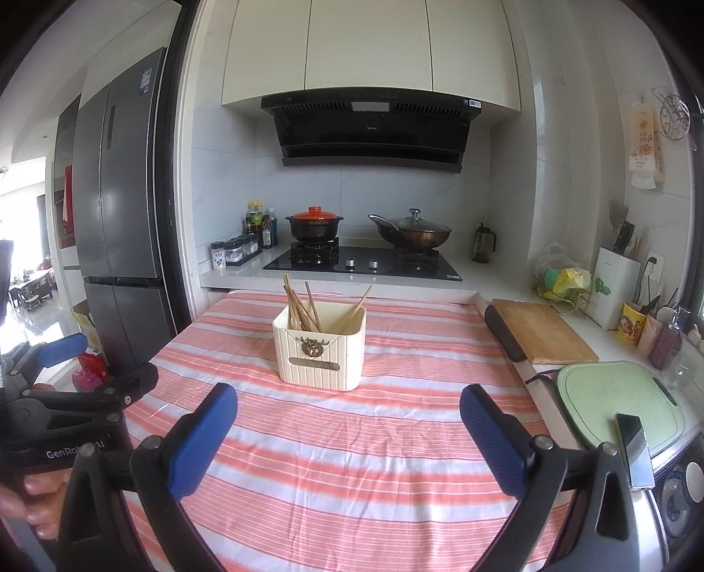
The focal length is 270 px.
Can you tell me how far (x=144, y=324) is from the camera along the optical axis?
3.401 feet

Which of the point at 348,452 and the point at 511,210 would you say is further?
the point at 511,210

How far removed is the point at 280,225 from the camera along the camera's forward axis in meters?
1.431

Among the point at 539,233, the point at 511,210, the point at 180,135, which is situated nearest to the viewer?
the point at 180,135

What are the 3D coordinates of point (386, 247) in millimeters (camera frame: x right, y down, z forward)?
(205, -296, 1391)

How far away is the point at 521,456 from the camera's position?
0.065 m

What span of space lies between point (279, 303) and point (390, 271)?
433 mm

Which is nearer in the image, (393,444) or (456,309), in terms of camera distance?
(393,444)

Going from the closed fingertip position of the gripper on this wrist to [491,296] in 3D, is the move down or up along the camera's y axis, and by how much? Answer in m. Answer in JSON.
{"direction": "up", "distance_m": 0.063}

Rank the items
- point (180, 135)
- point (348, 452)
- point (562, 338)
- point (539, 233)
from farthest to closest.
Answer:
point (539, 233), point (180, 135), point (562, 338), point (348, 452)

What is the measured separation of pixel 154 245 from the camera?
864 millimetres

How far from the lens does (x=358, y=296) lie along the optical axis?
903 millimetres

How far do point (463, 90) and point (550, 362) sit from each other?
0.998 metres

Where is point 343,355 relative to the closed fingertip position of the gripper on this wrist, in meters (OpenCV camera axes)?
(-0.008, 0.053, 0.337)

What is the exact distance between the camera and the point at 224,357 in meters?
0.573

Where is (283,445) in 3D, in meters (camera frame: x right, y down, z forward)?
(-0.100, 0.220, 0.374)

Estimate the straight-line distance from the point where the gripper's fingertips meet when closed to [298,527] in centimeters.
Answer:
27.6

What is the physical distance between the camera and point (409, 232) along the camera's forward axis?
3.201ft

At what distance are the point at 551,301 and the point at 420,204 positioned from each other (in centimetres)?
81.6

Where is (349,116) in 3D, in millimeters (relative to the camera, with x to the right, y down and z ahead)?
(10, -830, 989)

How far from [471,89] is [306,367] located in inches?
44.73

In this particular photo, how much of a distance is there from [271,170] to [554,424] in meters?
1.568

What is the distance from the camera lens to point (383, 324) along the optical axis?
2.443 feet

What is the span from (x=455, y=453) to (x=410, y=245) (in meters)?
0.817

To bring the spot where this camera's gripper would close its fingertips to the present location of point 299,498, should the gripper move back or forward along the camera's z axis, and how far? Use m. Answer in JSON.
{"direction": "forward", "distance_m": 0.160}

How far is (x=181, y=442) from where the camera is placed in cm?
7.0

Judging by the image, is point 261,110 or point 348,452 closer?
point 348,452
